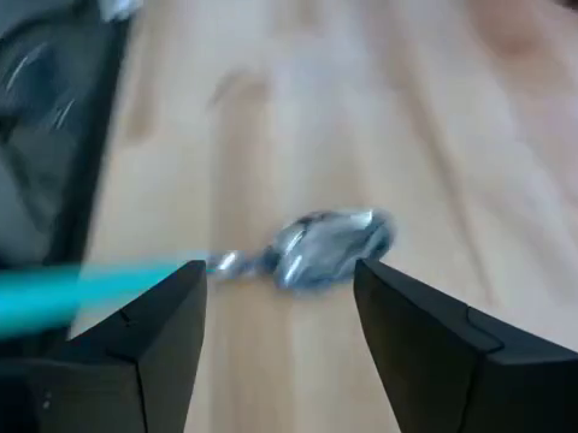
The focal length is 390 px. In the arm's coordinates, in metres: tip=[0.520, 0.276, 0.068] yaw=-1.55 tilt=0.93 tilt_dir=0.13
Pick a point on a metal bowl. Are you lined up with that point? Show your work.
Metal bowl: pixel (332, 245)
Where the gripper would land, going straight down: (300, 341)
Error right in the image ≈ 0.017 m
Error up in the image ≈ 0.042 m
Image right, in the arm's axes = (cos(yaw), sin(yaw)) = (cos(-1.55), sin(-1.55)) = (0.021, -1.000)
Image up, in the arm's axes = (-sin(yaw), cos(yaw)) = (1.000, 0.021)
Move = error right * image right + error up * image up = 0.017 * (0.021, -1.000) + 0.042 * (1.000, 0.021) = (0.042, -0.016) m
Target = tip + move = (0.520, 0.276) + (0.042, -0.016) = (0.562, 0.260) m
Length of the move = sqrt(0.042^2 + (-0.016)^2) = 0.045 m
Lined up (within 0.02 m)? 0.045 >= 0.02, so no
